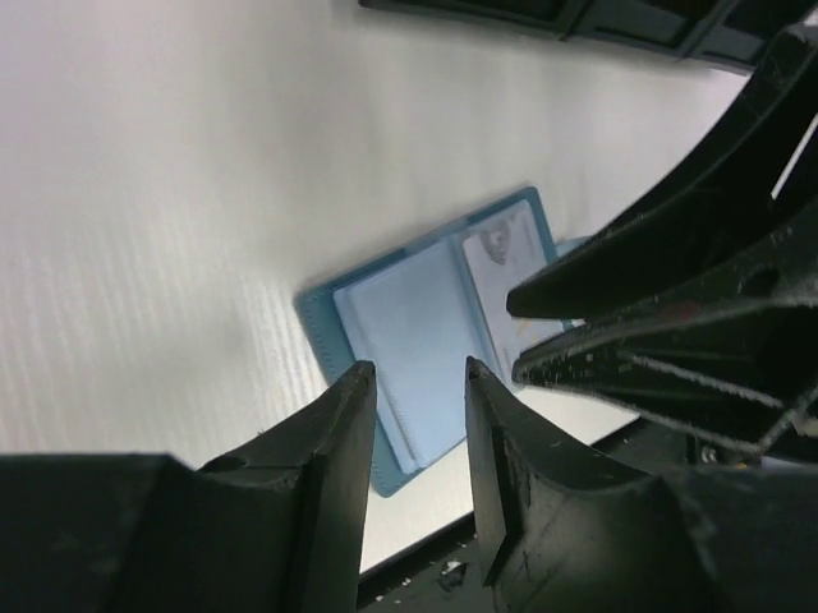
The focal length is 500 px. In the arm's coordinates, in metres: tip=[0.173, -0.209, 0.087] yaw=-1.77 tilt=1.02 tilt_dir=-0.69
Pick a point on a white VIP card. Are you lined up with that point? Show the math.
White VIP card: at (504, 252)
Where the gripper would land if lowered straight down: (313, 351)
Error right in the picture ≈ 0.109 m
Error up in the picture ≈ 0.046 m
Picture right, in the arm's axes = (cos(yaw), sin(yaw)) = (cos(-1.77), sin(-1.77)) = (-0.198, -0.980)
Picture up, in the arm's axes = (-sin(yaw), cos(yaw)) = (0.980, -0.198)
Move = error right × picture right + error up × picture up = 0.109 × (-0.198, -0.980) + 0.046 × (0.980, -0.198) = (0.023, -0.116) m
Target = tip + move = (0.173, -0.209) + (0.023, -0.116) = (0.196, -0.325) m
Length of the move = √(0.023² + (-0.116)²) = 0.118 m
Lined up (within 0.02 m)? 0.118 ≥ 0.02, so no
